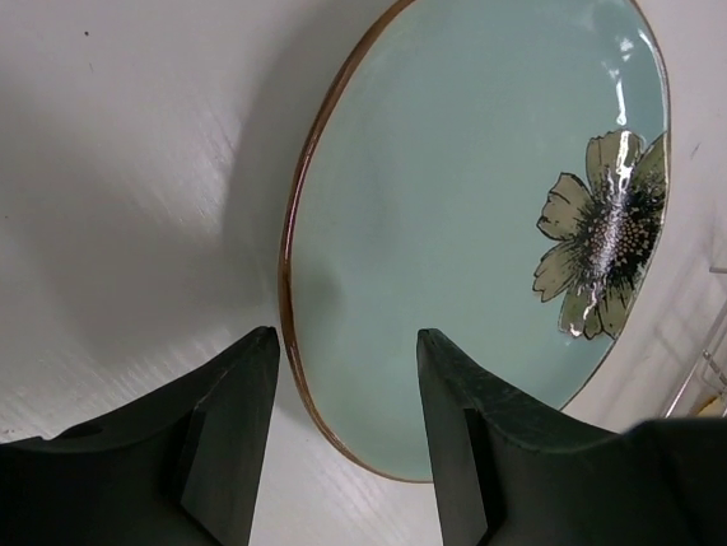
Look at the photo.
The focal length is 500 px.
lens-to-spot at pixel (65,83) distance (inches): 4.6
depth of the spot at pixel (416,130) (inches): 6.6
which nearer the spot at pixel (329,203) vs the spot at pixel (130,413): spot at pixel (130,413)
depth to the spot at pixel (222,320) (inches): 6.1
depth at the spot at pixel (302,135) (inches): 6.0
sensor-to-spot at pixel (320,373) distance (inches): 6.7
